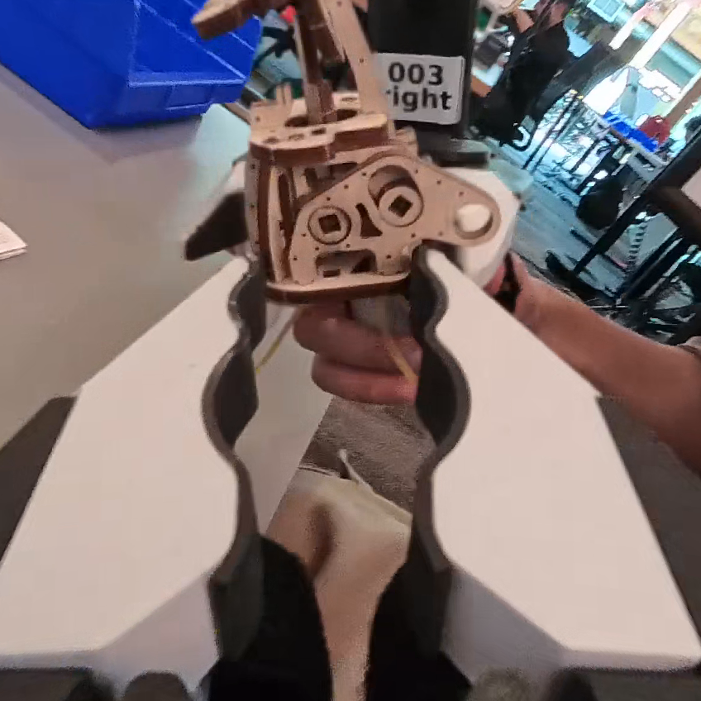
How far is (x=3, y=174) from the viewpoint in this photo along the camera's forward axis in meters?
0.383

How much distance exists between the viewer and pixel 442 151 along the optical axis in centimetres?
25.8

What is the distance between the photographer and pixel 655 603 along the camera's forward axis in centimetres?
6.9

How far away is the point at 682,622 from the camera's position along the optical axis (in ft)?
0.220

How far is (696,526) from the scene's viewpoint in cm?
7.7

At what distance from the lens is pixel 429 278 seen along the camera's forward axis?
4.86 inches

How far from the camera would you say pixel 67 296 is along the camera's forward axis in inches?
13.25

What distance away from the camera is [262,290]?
135 millimetres

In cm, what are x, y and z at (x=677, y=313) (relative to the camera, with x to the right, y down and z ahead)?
(172.0, -20.6, 353.8)
